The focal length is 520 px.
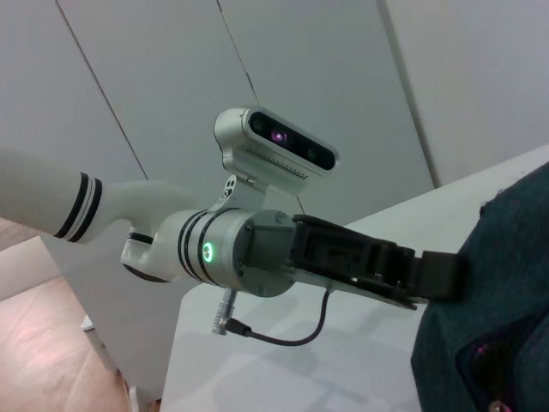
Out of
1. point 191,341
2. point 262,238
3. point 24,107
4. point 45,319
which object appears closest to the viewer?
point 262,238

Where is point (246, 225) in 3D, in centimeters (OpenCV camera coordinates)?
(-2.1, 1.1, 31.6)

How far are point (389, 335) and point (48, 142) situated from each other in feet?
2.960

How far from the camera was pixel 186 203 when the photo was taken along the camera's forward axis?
16.59 inches

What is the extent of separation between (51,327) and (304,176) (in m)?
2.416

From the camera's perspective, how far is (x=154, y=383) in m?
1.430

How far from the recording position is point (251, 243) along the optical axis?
313 millimetres

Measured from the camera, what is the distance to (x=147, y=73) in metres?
1.076

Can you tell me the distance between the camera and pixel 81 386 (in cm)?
189.4

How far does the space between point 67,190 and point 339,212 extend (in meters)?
0.908

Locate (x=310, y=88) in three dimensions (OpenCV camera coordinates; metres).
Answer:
(0.065, -0.260, 1.138)

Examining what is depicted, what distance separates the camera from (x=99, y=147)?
3.636ft

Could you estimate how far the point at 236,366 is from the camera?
1.565ft

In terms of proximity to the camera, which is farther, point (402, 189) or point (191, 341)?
point (402, 189)

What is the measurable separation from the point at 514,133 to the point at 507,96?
6.7 centimetres

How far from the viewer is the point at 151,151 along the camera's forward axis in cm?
112.7

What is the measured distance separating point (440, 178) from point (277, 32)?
1.661 feet

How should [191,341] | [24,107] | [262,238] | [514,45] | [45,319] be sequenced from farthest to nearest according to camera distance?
[45,319] → [24,107] → [514,45] → [191,341] → [262,238]

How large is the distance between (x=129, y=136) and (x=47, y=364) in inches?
56.89

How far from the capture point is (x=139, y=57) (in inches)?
41.88

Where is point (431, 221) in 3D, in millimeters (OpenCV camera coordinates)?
(179, 16, 619)

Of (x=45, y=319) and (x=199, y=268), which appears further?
(x=45, y=319)
